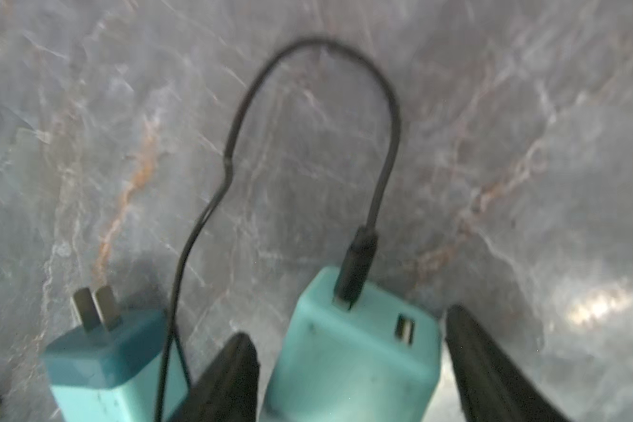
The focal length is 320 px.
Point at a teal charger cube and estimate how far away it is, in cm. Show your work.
Pixel: (355, 367)
Edges: (281, 349), (424, 411)
Size in pixels = √((424 − 281)² + (411 − 349)²) = 156 px
Actual size ≈ 3.9 cm
Depth = focal length × actual size ÷ size in pixels = 320 × 3.9 ÷ 156 = 8.0 cm
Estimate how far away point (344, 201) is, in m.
0.110
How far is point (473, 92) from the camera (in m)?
0.097
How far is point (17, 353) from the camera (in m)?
0.163
